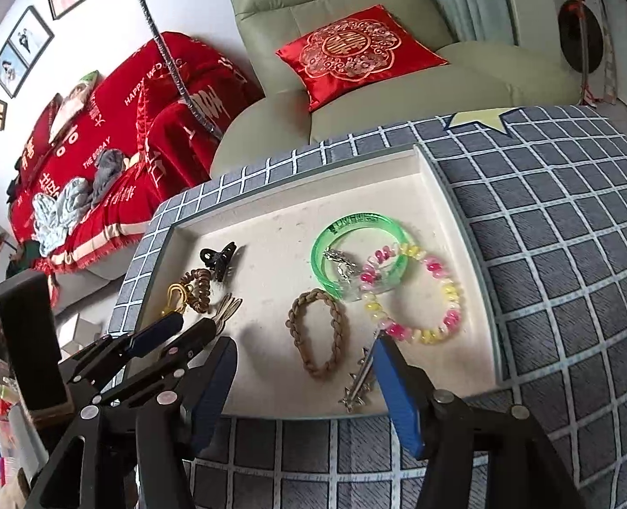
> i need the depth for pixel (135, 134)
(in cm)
~117.1cm
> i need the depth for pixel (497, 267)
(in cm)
~17.0cm
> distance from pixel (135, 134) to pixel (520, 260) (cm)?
~161.6cm
